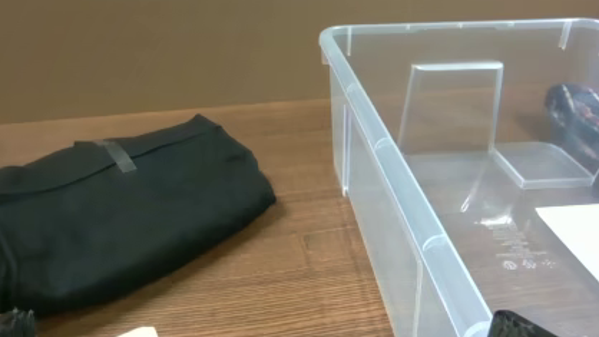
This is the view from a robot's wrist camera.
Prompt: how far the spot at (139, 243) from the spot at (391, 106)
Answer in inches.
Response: about 11.2 in

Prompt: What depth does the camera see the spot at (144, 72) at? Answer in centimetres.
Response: about 57.3 cm

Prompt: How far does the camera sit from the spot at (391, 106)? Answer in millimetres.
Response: about 483 mm

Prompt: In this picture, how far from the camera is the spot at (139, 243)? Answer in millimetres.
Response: about 329 mm

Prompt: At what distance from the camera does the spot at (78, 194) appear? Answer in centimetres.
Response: about 36.0 cm

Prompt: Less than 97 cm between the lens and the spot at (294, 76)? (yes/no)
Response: yes

